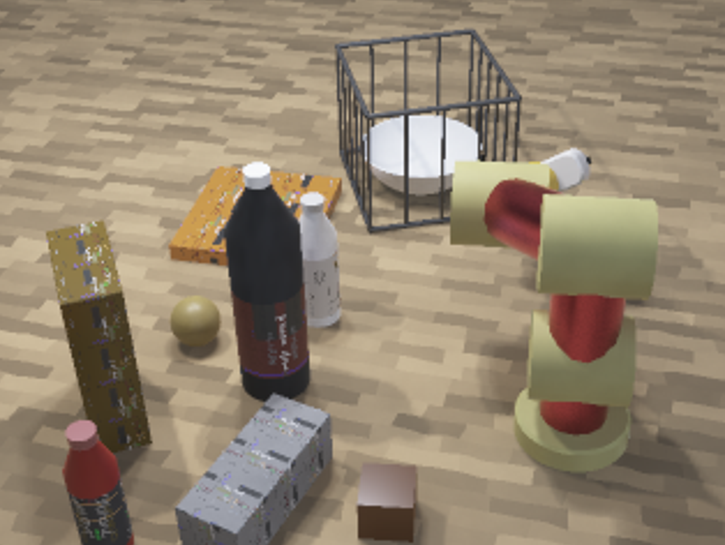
> What's the depth to the box at pixel <255, 486> (m)? Reply in plain English.
The depth is 1.15 m.
> What is the Euclidean distance between the bottle at pixel <266, 289> and the bowl at pixel <419, 151> (m)? Reply in plain English.
~0.63 m
> State how much farther from the camera the bowl at pixel <419, 151> is than the point at <266, 352>. Report lengths in m. Reply in plain English.
I'd say 0.50 m.
> Which of the bottle at pixel <266, 289> and the point at <38, 79> is at the front, depth-wise? Reply in plain English.
The bottle at pixel <266, 289> is nearer the lens.
> What's the z-distance of the point at <548, 386> from the camera (m)? Reply in plain English.
Roughly 1.19 m from the viewpoint.
> Under 0.93 m from the camera, the point at <116, 426>?
no
> Which one is deeper in the image, the point at <458, 192> or the point at <442, 264>? Reply in plain English.
The point at <442, 264>, I'd say.
> How far apart are the box at pixel <255, 486> and the point at <548, 386> in real space, point to point (m)? Reply in plain English.
About 0.34 m apart.
